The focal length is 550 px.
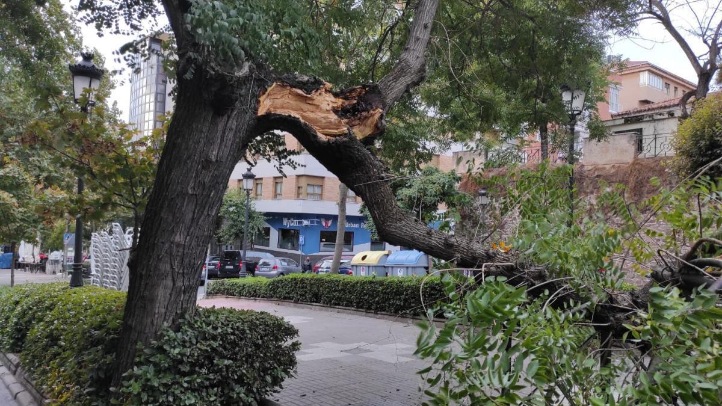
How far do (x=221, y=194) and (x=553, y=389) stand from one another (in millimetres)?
3520

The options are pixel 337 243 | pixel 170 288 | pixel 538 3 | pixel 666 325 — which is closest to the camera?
pixel 666 325

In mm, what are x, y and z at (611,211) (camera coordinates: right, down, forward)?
(1752, 59, 3811)

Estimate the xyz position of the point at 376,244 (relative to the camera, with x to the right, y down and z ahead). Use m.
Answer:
(1.21, 3.16, 41.53)

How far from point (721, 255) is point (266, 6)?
4.71 meters

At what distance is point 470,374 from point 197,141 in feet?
11.1

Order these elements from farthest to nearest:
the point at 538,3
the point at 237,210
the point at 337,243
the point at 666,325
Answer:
the point at 237,210 → the point at 337,243 → the point at 538,3 → the point at 666,325

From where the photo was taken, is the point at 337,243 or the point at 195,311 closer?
the point at 195,311

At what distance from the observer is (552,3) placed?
908cm

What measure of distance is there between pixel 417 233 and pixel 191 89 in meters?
2.32

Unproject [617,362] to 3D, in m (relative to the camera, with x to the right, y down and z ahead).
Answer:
(1.30, 0.82, 2.78)

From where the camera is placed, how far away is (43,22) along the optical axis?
962cm

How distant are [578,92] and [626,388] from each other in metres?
8.46

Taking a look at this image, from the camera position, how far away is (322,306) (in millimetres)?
14719

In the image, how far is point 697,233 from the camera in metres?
2.97

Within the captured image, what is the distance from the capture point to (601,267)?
9.20 feet

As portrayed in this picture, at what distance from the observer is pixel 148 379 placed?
429cm

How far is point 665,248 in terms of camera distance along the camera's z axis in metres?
3.17

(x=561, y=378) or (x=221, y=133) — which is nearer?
(x=561, y=378)

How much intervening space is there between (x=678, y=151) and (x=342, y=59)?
7.31m

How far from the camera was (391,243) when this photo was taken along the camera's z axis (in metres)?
4.66

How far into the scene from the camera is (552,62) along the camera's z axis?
913 cm
